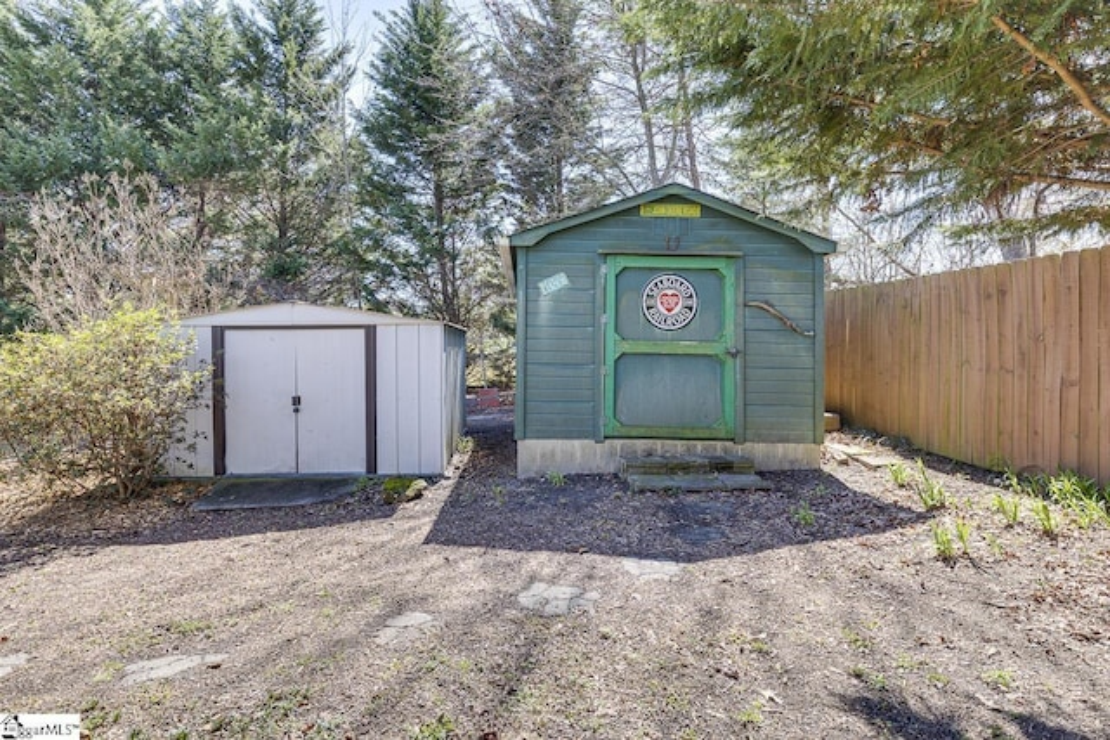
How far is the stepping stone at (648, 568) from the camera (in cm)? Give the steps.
Opposite edges: (622, 566), (681, 570)
Real size ≈ 33.7 cm
Apparent size = sqrt((681 - 622)^2 + (570 - 566)^2) = 59 px
Focal length ≈ 570 px
Depth = focal length * real size / apparent size = 570 * 33.7 / 59 = 325.6 cm
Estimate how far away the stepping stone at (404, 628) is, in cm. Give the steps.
Opposite edges: (373, 638), (434, 617)
Real size ≈ 28.9 cm
Apparent size = sqrt((434 - 373)^2 + (638 - 617)^2) = 65 px
Depth = focal length * real size / apparent size = 570 * 28.9 / 65 = 253.4 cm
